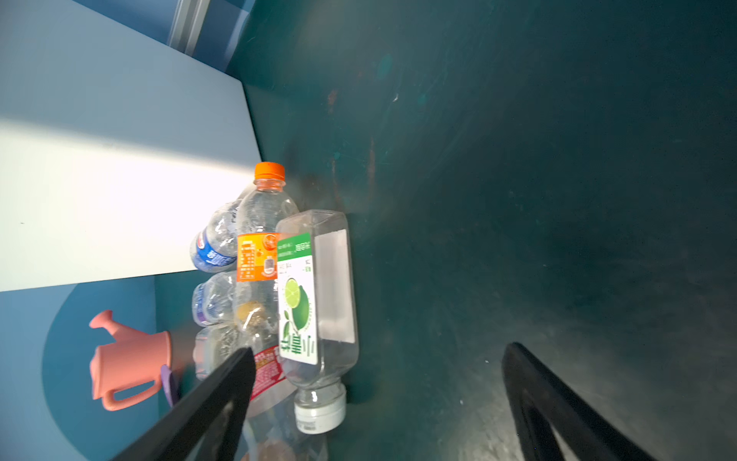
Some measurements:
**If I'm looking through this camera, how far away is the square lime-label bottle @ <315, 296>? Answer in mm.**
About 198 millimetres.

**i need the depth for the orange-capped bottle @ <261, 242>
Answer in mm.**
About 243 millimetres.

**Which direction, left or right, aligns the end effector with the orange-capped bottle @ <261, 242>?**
Left.

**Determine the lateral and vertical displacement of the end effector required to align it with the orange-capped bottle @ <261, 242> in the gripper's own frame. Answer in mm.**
Left by 99 millimetres, then down by 44 millimetres.

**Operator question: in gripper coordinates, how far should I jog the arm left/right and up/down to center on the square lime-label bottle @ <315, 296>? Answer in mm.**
Left by 39 millimetres, then down by 54 millimetres.

